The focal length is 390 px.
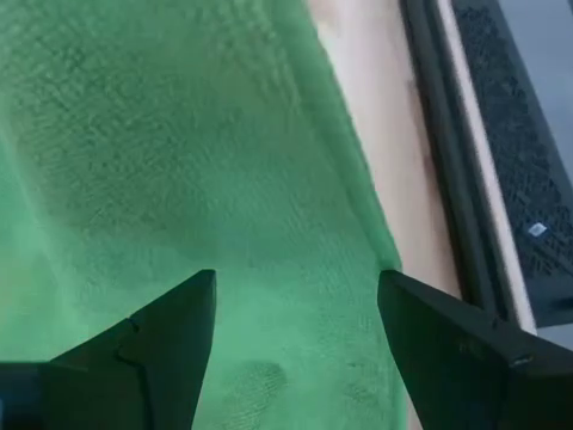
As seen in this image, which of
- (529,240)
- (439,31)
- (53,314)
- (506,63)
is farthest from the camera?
(506,63)

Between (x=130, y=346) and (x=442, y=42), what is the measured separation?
0.305 m

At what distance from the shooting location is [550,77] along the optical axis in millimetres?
1555

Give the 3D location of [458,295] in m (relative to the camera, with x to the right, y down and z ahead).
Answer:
(0.106, 0.050, 0.244)

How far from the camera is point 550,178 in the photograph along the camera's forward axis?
63.0 cm

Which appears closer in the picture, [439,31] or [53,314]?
[53,314]

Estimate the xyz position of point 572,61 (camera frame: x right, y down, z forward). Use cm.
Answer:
(113.3, -61.0, 160.5)

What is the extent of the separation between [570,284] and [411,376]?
24.01 inches

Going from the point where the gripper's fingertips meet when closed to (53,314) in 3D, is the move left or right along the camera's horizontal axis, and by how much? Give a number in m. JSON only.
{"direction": "left", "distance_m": 0.121}

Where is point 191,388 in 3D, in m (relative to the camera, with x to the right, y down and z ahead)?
(-0.020, 0.037, 0.080)

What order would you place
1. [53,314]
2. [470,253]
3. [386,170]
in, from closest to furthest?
[53,314], [470,253], [386,170]

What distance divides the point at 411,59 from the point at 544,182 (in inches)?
17.90

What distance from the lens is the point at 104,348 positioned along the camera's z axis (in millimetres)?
60

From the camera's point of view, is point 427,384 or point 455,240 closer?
point 427,384

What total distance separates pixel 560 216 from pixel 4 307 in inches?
27.53

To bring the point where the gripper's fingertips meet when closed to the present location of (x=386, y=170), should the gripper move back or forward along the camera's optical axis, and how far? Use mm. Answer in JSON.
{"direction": "forward", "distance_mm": 153}

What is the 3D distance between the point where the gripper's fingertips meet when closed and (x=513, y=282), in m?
0.188

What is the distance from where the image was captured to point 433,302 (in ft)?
0.275

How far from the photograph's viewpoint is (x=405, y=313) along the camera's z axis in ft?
0.301

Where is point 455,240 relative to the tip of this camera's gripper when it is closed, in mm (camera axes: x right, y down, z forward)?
(104, -3, 144)

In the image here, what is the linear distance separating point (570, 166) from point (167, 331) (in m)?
1.693

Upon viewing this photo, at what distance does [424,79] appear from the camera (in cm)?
28.5

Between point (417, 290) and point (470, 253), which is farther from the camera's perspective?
point (470, 253)

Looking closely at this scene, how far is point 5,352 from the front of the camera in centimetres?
18.0

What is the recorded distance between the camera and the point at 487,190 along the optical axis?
0.253 m

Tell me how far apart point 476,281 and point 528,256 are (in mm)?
409

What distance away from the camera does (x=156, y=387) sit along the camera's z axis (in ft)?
0.201
